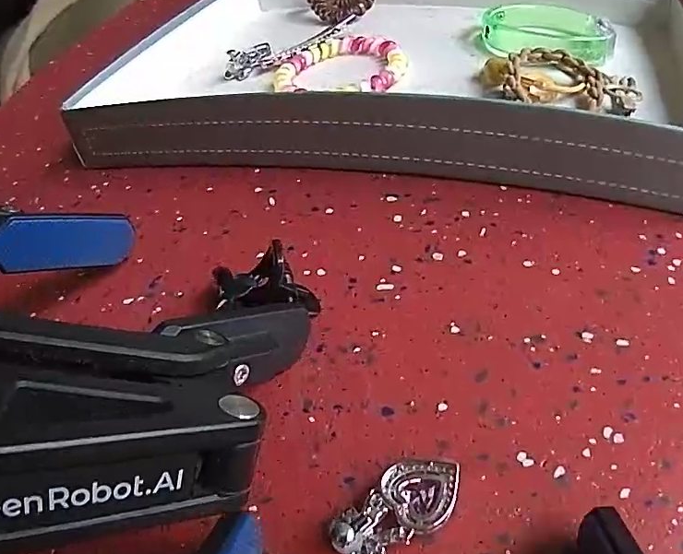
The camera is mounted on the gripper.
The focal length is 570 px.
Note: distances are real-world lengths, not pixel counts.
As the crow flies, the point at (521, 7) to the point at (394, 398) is 26.4 cm.
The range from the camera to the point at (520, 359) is 14.8 cm.
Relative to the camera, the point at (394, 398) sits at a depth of 14.6 cm.
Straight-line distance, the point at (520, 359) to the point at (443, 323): 2.5 cm.
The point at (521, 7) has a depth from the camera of 29.9 cm.
